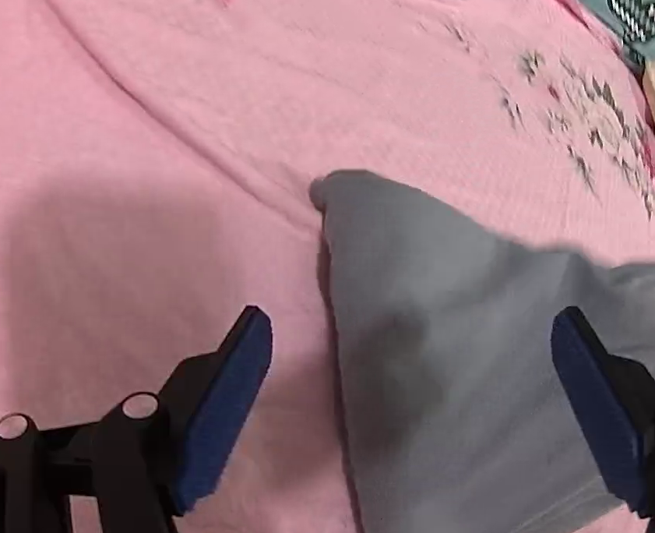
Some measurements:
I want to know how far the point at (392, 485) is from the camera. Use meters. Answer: 0.178 m
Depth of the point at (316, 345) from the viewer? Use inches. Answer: 8.0 in
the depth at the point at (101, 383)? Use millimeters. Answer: 153 mm
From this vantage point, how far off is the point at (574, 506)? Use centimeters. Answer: 19.3 cm
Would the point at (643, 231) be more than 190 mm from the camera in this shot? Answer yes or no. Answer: yes
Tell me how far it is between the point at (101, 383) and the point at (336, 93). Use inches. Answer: 8.1 in
